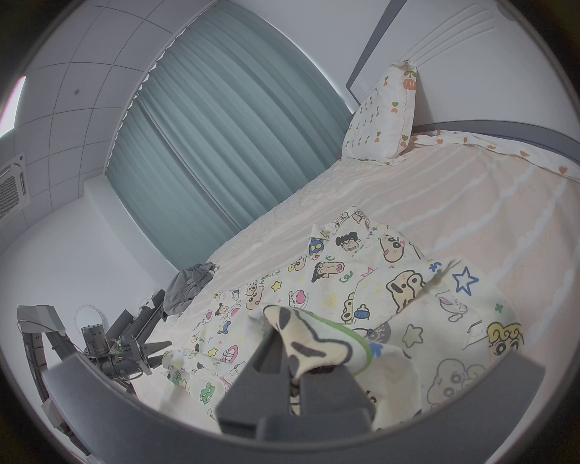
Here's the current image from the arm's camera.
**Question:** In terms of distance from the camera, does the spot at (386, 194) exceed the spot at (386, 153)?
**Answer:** No.

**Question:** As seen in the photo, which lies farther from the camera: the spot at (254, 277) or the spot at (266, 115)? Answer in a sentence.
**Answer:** From the camera's viewpoint, the farther of the spot at (254, 277) and the spot at (266, 115) is the spot at (266, 115).

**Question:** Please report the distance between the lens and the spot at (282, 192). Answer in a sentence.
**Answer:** Relative to the camera, the spot at (282, 192) sits at a depth of 62.3 in.

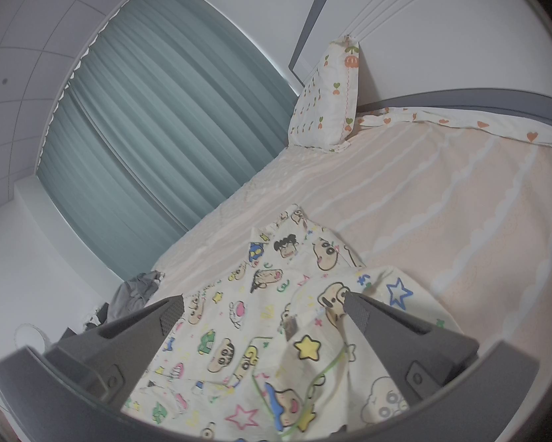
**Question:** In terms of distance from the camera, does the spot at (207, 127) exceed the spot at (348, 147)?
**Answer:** Yes.

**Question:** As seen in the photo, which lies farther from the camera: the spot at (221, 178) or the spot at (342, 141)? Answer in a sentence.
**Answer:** From the camera's viewpoint, the farther of the spot at (221, 178) and the spot at (342, 141) is the spot at (221, 178).

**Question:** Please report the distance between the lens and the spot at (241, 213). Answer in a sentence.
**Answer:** Relative to the camera, the spot at (241, 213) sits at a depth of 26.6 in.

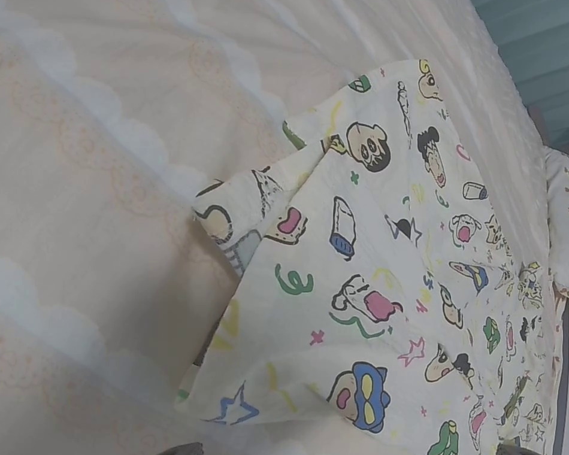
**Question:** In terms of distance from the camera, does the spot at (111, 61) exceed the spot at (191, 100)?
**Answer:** No.

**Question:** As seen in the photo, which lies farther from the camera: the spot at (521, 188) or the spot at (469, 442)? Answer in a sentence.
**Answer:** From the camera's viewpoint, the farther of the spot at (521, 188) and the spot at (469, 442) is the spot at (521, 188).

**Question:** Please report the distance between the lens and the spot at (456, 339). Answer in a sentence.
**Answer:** Relative to the camera, the spot at (456, 339) sits at a depth of 7.7 in.

